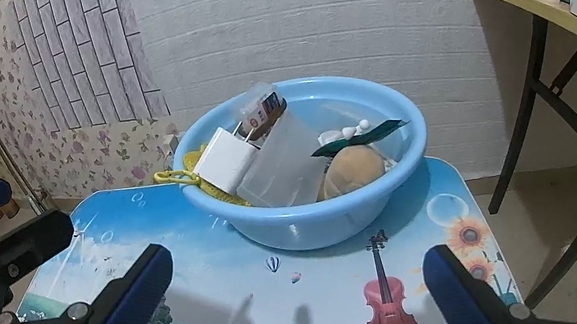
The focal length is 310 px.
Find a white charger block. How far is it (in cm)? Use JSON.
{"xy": [224, 164], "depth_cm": 25.1}
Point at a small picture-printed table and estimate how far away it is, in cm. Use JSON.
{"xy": [301, 309], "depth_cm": 24.4}
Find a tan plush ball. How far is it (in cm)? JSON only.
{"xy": [353, 170], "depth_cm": 23.3}
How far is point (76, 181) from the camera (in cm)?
115.4
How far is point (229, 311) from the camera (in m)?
0.25
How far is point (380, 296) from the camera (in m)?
0.24
